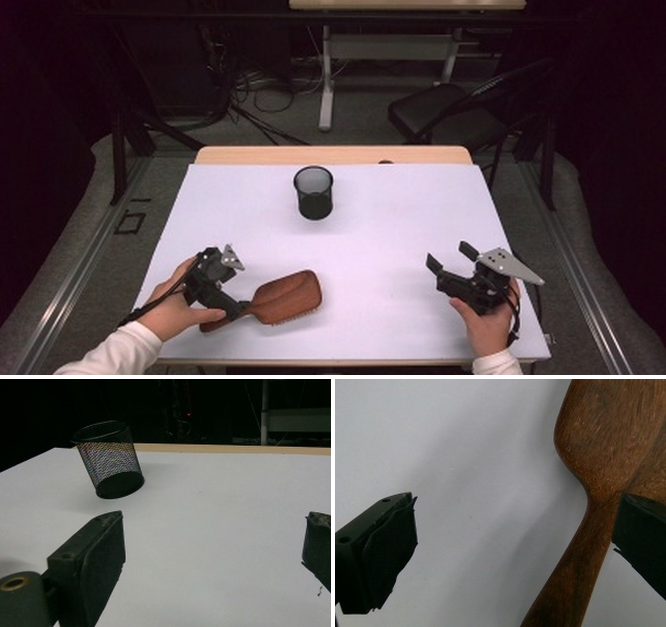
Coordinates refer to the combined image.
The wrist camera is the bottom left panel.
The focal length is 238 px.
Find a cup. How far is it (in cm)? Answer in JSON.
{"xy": [109, 458], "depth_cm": 33.8}
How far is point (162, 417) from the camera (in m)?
1.586
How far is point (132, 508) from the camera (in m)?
0.341
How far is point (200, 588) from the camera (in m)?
0.215
